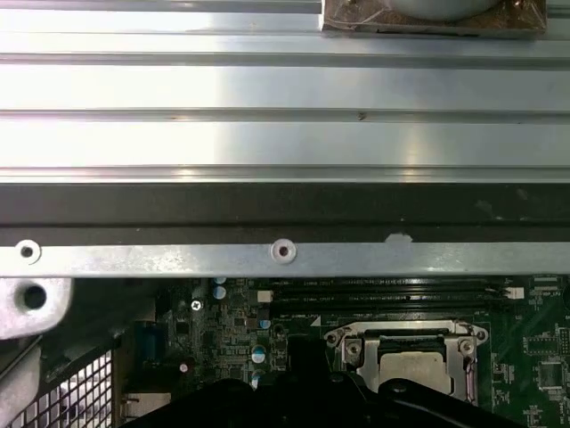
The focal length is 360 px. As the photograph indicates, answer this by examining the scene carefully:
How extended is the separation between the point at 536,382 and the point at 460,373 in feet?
0.18

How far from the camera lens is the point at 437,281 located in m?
0.22

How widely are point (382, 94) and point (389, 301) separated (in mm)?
145

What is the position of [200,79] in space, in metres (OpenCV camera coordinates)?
(-0.058, -0.097, 0.248)

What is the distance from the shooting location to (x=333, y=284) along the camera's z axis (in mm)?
217

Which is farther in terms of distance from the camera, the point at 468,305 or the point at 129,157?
the point at 129,157

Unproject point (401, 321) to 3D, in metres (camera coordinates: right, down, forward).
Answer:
(0.073, 0.064, 0.217)

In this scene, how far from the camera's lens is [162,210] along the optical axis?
0.07 m

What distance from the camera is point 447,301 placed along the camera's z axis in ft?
0.71

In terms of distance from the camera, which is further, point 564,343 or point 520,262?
point 564,343

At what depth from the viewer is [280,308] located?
214 mm

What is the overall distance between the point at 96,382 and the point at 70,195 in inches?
5.14

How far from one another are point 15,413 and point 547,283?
27.0 centimetres

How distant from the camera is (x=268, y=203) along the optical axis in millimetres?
69

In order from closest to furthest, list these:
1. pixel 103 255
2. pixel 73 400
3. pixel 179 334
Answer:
pixel 103 255 → pixel 73 400 → pixel 179 334

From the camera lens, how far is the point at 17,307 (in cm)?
7.0

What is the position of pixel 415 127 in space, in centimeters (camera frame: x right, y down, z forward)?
(9.6, -6.5, 25.4)

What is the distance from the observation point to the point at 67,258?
69mm

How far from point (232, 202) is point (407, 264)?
3.7cm

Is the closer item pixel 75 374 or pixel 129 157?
pixel 75 374

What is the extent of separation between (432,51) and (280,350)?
9.18 inches

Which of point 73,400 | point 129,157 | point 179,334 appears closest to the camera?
point 73,400

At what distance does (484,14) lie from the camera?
0.806ft
